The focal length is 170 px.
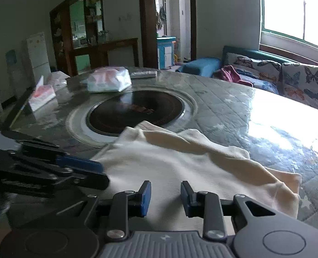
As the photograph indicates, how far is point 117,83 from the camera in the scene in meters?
0.488

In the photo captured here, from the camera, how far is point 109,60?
2688mm

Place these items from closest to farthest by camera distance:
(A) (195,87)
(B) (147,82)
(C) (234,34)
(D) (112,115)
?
(D) (112,115) → (A) (195,87) → (B) (147,82) → (C) (234,34)

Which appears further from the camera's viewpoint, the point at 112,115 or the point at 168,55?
the point at 168,55

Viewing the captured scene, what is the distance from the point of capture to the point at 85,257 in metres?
0.037

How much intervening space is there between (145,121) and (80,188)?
0.562 feet

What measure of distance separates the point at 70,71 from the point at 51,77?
317.1 centimetres

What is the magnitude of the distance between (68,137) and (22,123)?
0.262m

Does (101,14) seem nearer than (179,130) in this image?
No

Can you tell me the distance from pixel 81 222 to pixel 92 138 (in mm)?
273

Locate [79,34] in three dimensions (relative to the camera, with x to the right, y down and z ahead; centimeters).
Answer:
(-217.5, -264.1, 375.1)

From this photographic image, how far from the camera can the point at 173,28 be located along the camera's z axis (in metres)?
3.705

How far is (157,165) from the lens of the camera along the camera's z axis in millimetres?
209

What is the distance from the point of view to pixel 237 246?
0.136ft

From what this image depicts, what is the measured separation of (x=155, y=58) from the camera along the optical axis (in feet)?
8.375

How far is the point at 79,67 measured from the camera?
366.3cm

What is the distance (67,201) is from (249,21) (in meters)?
2.150

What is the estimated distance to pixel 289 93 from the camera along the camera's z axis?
1297mm

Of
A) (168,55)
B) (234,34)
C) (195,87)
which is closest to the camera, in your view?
(195,87)

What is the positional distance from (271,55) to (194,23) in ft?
3.283

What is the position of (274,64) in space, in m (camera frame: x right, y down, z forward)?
(1.175, -0.695, 1.361)

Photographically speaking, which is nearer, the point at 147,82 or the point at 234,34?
the point at 147,82

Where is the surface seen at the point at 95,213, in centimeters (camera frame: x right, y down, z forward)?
(-3.4, 4.3, 7.6)
